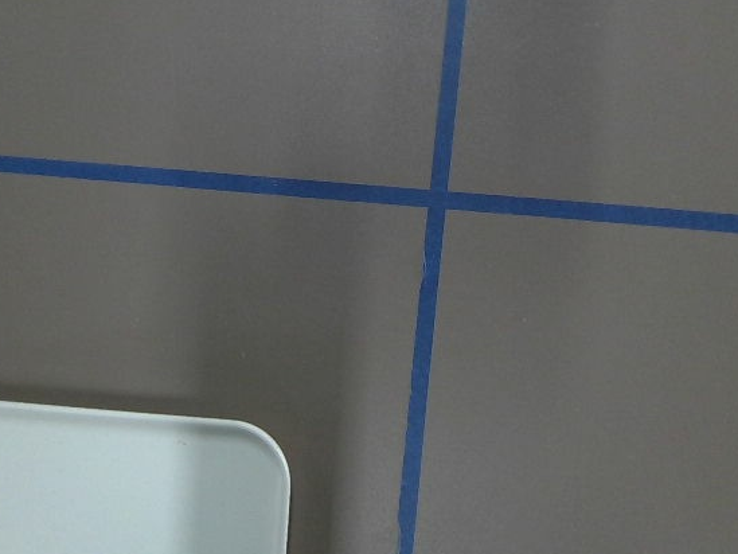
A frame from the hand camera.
| the spot at <625, 50> camera depth (cm) | 34.7 |
| camera depth of the spot at <45, 530> (cm) | 35.6 |
| 3D distance between the spot at <625, 50> and the spot at <123, 222> (cm) | 30.2 |
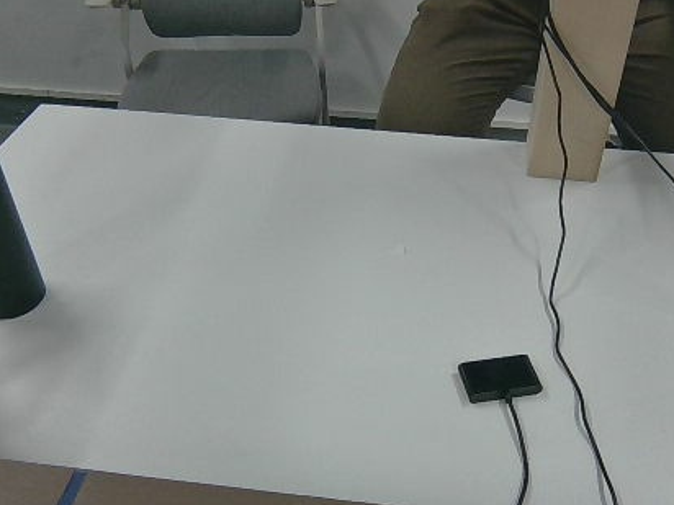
| the spot at <385, 144> camera depth (cm) | 110.5 |
| camera depth of the spot at <642, 463> (cm) | 66.1 |
| 3D distance between the spot at <25, 92> and the spot at <182, 98> (cm) | 98.8 |
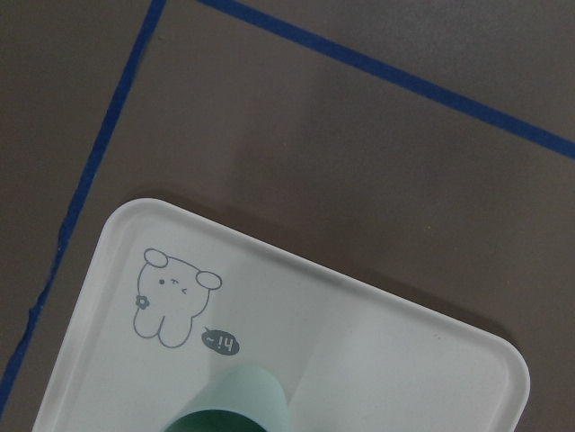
| the spot at <208, 347> camera depth (cm) | 29.9 |
| camera depth of the spot at <529, 227> (cm) | 28.2 |
| 3D distance between the spot at <243, 25> and the spot at <529, 227> (cm) | 24.1 |
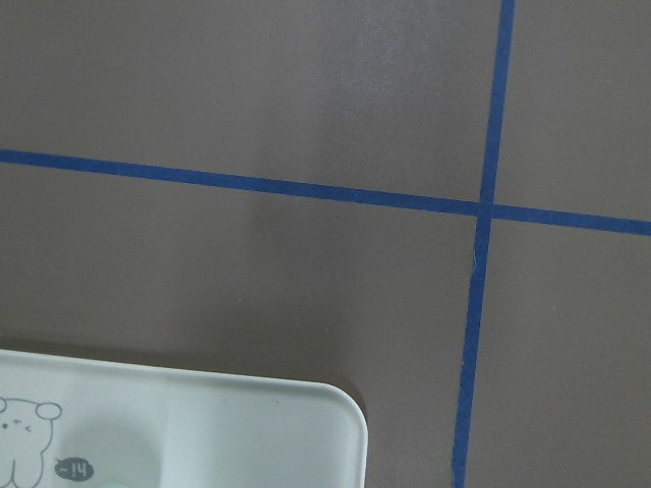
| the spot at <282, 262> camera depth (cm) | 34.1 |
| camera depth of the spot at <637, 285> (cm) | 33.0 |
| 3D distance between the spot at <439, 346> and the spot at <99, 454> (cm) | 25.5 |
